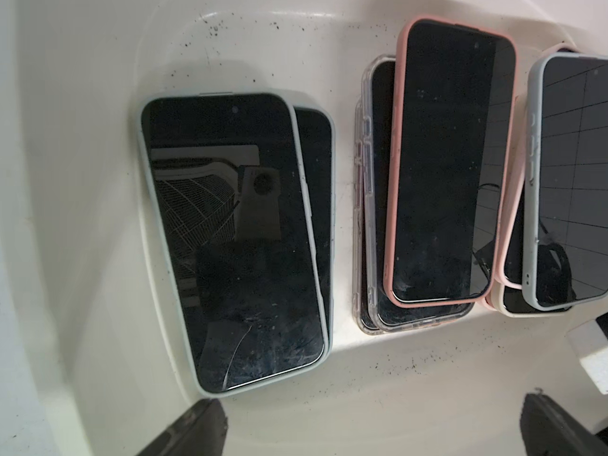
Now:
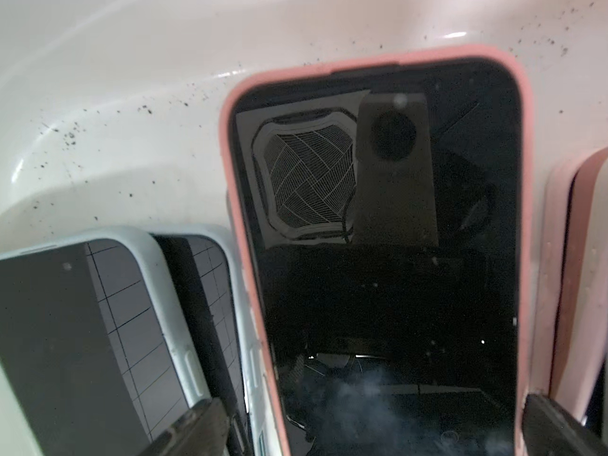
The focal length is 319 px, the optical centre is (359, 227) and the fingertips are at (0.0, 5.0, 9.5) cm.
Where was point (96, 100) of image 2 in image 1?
[244, 8]
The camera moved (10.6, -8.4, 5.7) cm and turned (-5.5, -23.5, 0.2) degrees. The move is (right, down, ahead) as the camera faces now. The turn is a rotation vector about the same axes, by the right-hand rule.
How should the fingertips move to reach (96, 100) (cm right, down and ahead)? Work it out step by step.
Same point in image 1: (244, 8)
Lens distortion: small
Corrected for the turn = (244, 8) rotated by (5.5, 23.5, -0.2) degrees = (376, -25)
Shift in x = 376 - 96 = 280 px
Pixels from centre = 376 - 359 = 17 px
Depth = (focal length × move right - pixels from centre × move ahead) / shift = (319 × 10.6 - 17 × 5.7) / 280 = (3381.4 - 96.9) / 280 = 3284.5 / 280 = 11.7 cm
Right of the camera ≈ -9.7 cm
Down from the camera ≈ -4.4 cm
From the fingertips = (right, down, depth) - fingertips = (-9.7, -4.4, 11.7) - (0.0, 5.0, 9.5) = (-9.7, -9.4, 2.2) cm
Between the fingers? no
